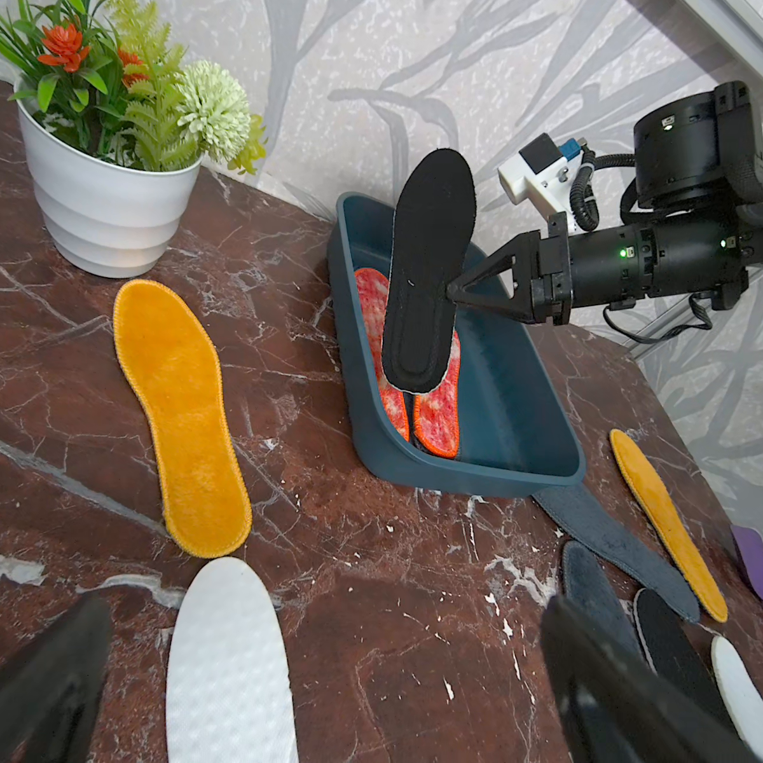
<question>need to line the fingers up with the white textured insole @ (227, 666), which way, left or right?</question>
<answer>left</answer>
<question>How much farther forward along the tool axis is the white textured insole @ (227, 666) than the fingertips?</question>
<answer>approx. 93 mm</answer>
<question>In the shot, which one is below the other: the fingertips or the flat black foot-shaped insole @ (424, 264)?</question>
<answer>the fingertips</answer>
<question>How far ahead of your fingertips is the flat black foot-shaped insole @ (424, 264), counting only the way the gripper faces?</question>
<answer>approx. 320 mm</answer>
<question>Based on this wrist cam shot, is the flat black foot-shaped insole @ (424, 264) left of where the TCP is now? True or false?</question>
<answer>false</answer>
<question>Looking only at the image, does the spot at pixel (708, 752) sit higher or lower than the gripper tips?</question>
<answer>lower</answer>
